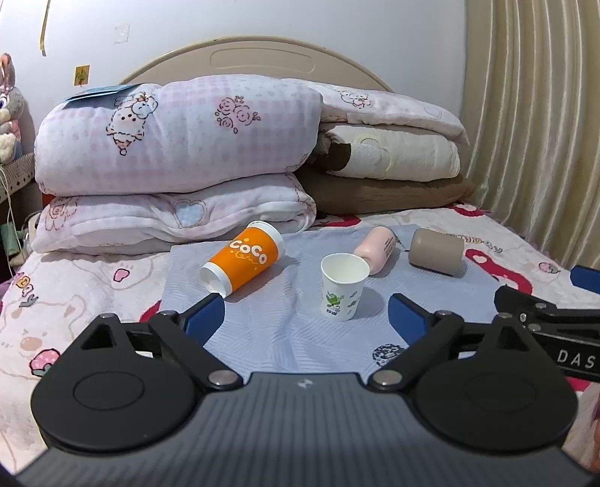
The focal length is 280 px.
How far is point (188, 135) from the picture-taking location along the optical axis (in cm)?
45.9

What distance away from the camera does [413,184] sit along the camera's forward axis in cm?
82.4

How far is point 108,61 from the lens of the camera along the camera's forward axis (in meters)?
0.767

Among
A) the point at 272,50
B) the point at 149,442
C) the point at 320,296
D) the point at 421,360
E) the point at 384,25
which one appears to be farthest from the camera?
the point at 384,25

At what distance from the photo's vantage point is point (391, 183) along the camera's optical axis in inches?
31.33

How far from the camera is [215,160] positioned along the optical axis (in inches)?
19.55

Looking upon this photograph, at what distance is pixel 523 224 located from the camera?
96.1cm

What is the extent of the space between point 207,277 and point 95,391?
37.8 centimetres

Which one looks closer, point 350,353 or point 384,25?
point 350,353

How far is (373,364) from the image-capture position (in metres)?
0.316

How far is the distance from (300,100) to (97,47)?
986 mm

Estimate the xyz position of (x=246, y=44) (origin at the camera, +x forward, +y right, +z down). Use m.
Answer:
(0.854, -0.212, -0.694)

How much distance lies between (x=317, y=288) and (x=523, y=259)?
0.631 metres

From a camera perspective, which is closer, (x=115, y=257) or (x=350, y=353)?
(x=350, y=353)

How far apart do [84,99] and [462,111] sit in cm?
165.8

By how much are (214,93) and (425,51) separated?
1206 mm

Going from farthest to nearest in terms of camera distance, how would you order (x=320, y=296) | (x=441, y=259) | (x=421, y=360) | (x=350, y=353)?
1. (x=441, y=259)
2. (x=320, y=296)
3. (x=350, y=353)
4. (x=421, y=360)

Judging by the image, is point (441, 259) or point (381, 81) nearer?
point (441, 259)

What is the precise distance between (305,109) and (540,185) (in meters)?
1.033

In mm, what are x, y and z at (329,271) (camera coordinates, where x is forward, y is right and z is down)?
(393, 37, 58)

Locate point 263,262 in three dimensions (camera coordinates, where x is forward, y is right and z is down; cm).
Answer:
(44.5, -6.5, 5.0)

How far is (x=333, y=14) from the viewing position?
0.941 metres

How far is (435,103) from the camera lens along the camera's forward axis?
126.0 centimetres
